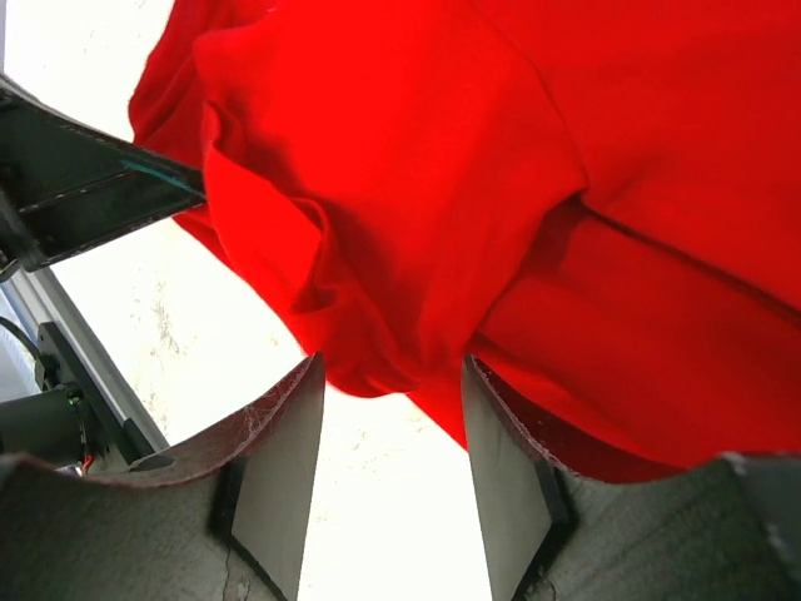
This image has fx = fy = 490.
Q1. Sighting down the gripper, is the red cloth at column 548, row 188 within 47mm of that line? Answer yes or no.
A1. No.

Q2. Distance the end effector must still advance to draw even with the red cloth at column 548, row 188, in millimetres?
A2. 38mm.

